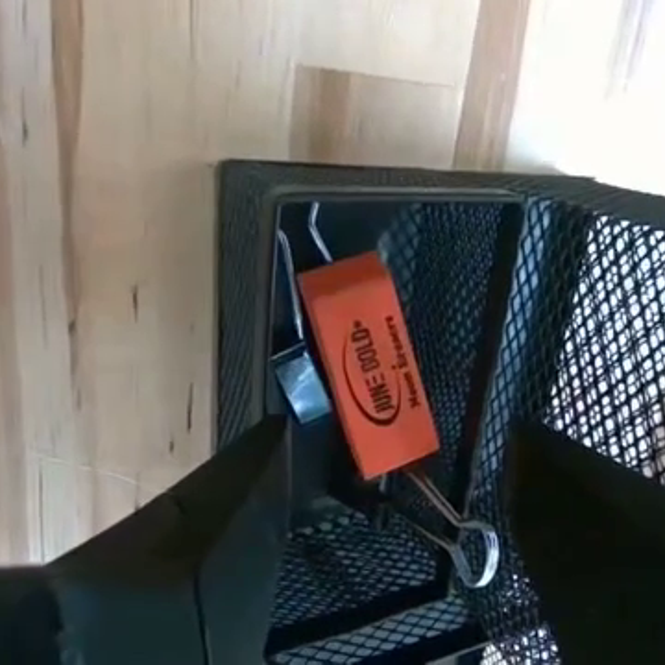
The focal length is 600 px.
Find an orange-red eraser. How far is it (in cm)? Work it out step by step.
Position in the image: (368, 392)
Edge pixels: (338, 262), (398, 469)
Apparent size = √((398 - 338)² + (469 - 262)²) = 216 px
True size ≈ 5.2 cm
Distance = focal length · true size / apparent size = 600 · 5.2 / 216 = 14.4 cm
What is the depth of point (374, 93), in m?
0.133
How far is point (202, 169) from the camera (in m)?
0.124
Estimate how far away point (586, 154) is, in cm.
16.6
